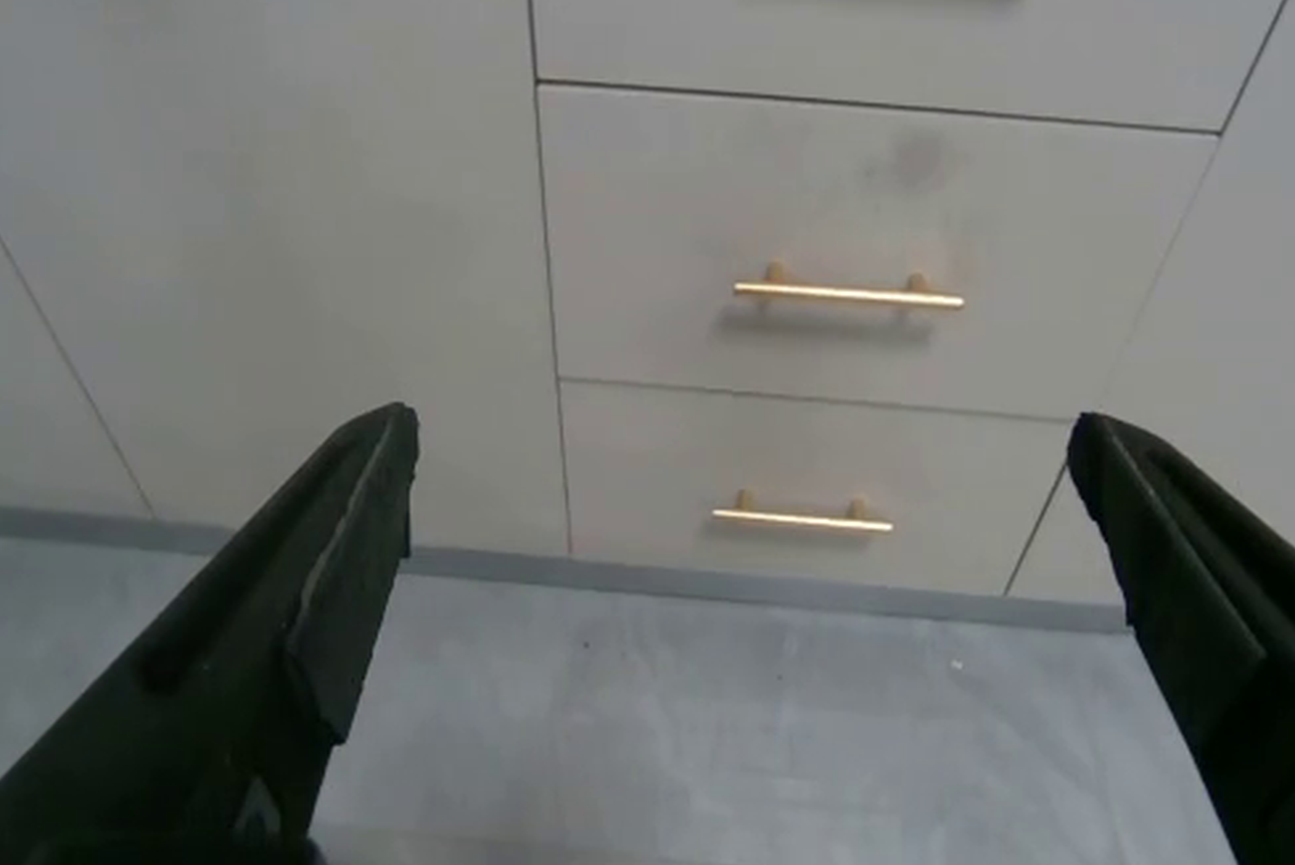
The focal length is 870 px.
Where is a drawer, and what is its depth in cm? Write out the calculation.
Location: (709, 189)
Endpoints: (551, 230), (1152, 277)
Apparent size = √((1152 - 551)² + (277 - 230)²) = 603 px
Actual size ≈ 40.6 cm
Distance from the camera = focal length · actual size / apparent size = 870 · 40.6 / 603 = 58.6 cm
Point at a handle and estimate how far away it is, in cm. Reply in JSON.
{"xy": [775, 287], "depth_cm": 59.1}
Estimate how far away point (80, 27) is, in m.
0.51
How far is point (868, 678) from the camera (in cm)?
80.9
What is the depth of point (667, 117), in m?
0.52
